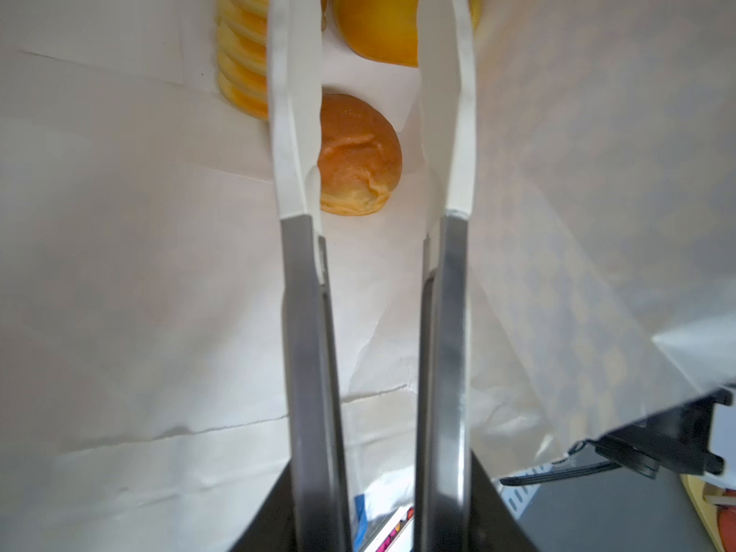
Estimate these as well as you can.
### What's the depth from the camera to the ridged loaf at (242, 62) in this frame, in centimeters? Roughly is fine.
The ridged loaf at (242, 62) sits about 20 centimeters away.

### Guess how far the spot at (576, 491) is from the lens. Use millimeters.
That's 383 millimeters.

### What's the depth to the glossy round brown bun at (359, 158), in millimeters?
Somewhere near 212 millimeters.

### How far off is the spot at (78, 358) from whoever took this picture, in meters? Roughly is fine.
Depth: 0.21 meters.

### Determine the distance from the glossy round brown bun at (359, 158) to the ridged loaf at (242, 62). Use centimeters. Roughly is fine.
I'd say 9 centimeters.

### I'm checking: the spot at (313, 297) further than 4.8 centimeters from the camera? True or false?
true

